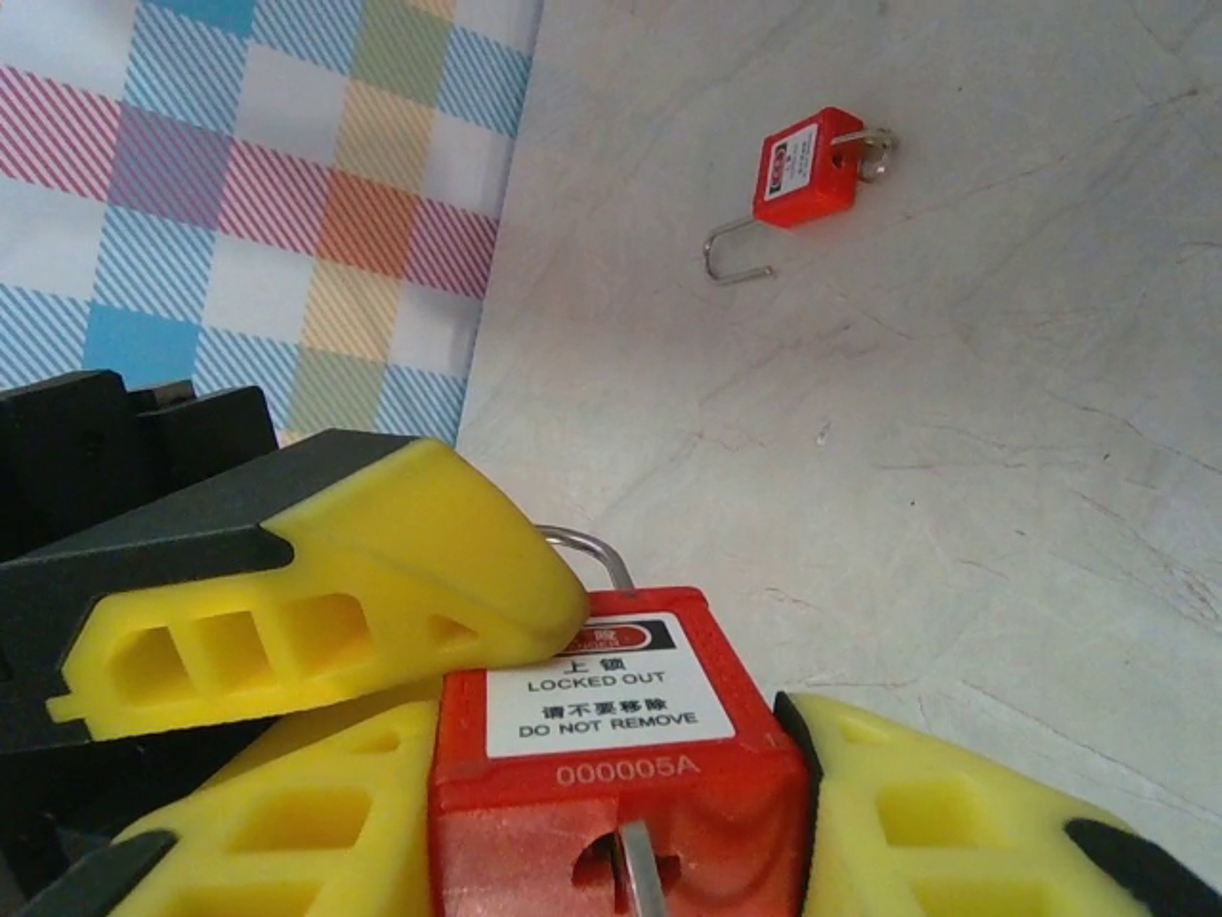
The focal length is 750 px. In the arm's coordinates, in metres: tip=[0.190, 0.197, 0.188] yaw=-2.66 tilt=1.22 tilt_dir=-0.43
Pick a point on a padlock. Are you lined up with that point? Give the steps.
Padlock: pixel (621, 774)
Where the gripper would land if it went straight down: (614, 744)
Offset right in the picture ≈ 0.017 m
Offset up in the picture ≈ -0.003 m
Picture right, in the arm's axes = (cos(yaw), sin(yaw)) = (cos(-2.66), sin(-2.66)) = (-0.886, -0.463)
Picture up, in the arm's axes = (-sin(yaw), cos(yaw)) = (0.463, -0.886)
Move = offset right × picture right + offset up × picture up = 0.017 × (-0.886, -0.463) + (-0.003) × (0.463, -0.886) = (-0.016, -0.005) m
Target = tip + move = (0.190, 0.197) + (-0.016, -0.005) = (0.174, 0.192) m
Length of the move = √((-0.016)² + (-0.005)²) = 0.017 m
Lined up (within 0.02 m)? 0.017 < 0.02, so yes
